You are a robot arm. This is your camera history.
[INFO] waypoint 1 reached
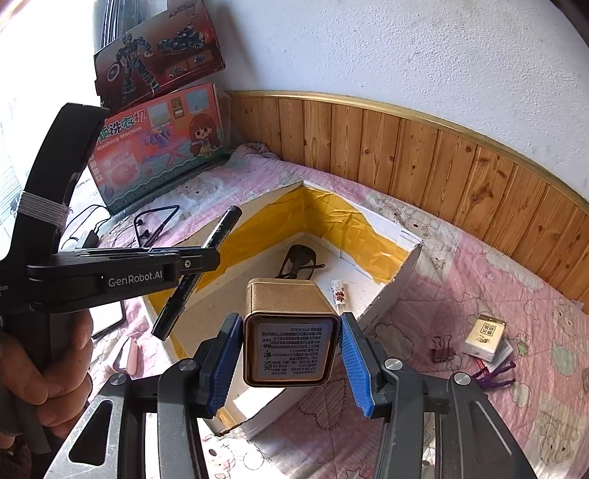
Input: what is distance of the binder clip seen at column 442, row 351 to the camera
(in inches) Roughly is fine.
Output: 11
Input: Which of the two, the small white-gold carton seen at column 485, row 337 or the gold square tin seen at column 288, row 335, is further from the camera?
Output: small white-gold carton
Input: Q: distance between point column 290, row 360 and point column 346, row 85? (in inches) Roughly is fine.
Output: 23
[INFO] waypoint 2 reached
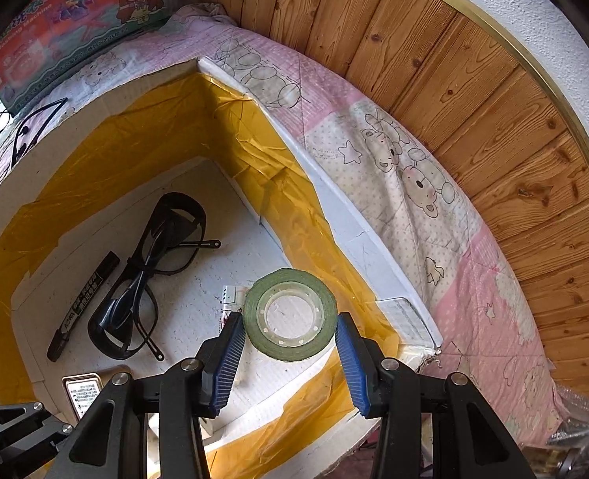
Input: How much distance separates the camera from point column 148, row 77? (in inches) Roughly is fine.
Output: 4
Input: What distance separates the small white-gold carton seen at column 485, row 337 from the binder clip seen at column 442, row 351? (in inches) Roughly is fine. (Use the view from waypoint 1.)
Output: 3
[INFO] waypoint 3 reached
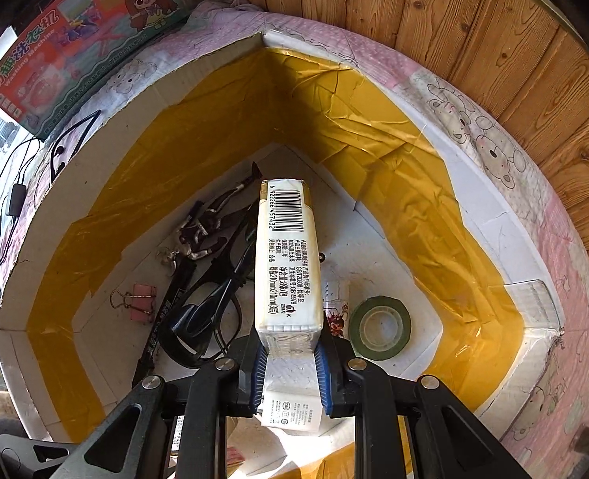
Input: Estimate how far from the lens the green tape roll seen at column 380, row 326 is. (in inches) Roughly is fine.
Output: 6
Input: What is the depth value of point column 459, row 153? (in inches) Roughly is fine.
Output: 3
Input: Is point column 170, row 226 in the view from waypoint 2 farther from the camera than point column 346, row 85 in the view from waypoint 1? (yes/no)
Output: no
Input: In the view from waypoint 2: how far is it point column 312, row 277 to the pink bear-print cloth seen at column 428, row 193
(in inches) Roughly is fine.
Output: 9
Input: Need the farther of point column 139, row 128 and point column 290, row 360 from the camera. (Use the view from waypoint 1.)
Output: point column 139, row 128
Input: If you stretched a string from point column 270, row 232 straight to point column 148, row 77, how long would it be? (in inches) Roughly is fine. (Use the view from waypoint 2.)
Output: 6
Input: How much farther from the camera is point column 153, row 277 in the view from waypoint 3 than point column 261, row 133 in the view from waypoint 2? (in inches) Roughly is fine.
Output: 2
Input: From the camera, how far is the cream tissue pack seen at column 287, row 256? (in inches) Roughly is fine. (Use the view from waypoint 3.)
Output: 3
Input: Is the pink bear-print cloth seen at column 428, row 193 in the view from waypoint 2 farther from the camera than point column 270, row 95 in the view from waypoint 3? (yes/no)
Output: yes
